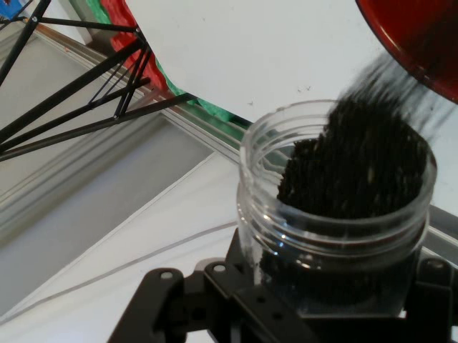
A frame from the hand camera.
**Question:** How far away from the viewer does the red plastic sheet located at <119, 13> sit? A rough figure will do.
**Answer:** 100cm

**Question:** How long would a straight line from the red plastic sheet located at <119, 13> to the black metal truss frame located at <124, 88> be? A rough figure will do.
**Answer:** 22cm

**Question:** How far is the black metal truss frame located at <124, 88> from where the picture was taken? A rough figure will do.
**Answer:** 89cm

